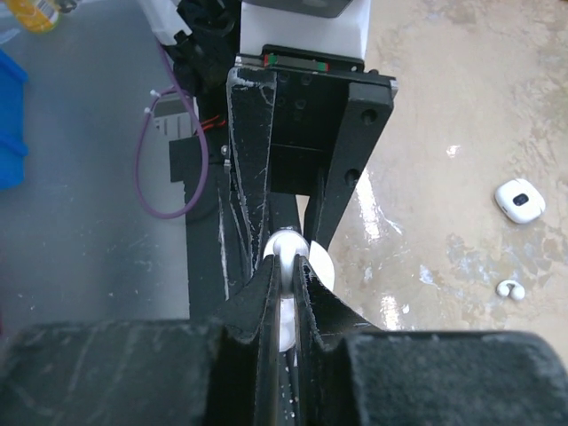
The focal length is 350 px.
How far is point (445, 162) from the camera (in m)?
0.464
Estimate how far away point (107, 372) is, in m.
0.031
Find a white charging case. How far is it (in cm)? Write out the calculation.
Location: (519, 200)
Opposite edges: (506, 183), (535, 218)
Span in pixels = √((535 - 506)² + (218 - 183)²) = 45 px
Real span ≈ 5.2 cm
Depth = focal length × real span / span in pixels = 350 × 5.2 / 45 = 40.4 cm
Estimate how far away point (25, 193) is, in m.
0.495
